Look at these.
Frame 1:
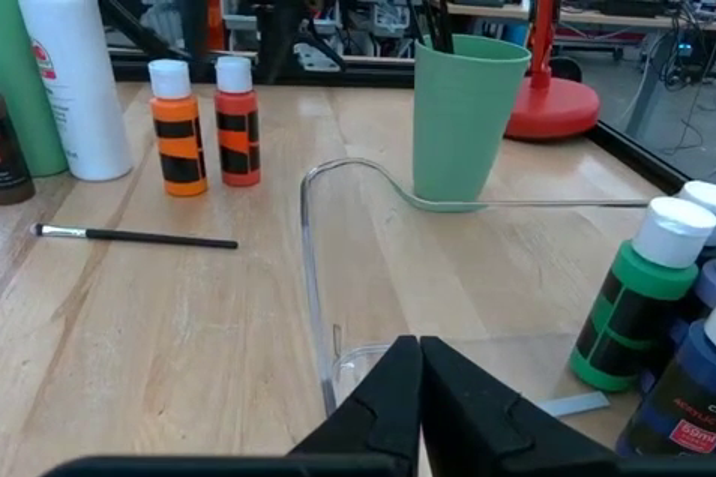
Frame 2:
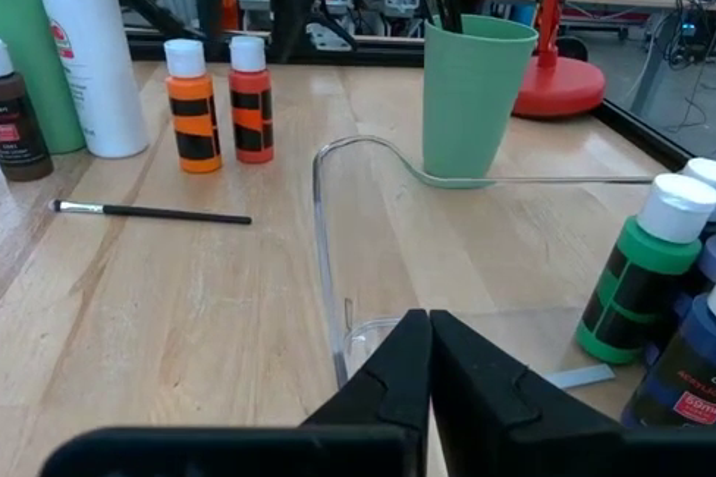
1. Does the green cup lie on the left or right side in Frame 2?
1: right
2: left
1: right
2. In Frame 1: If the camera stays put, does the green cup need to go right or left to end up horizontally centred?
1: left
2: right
1: left
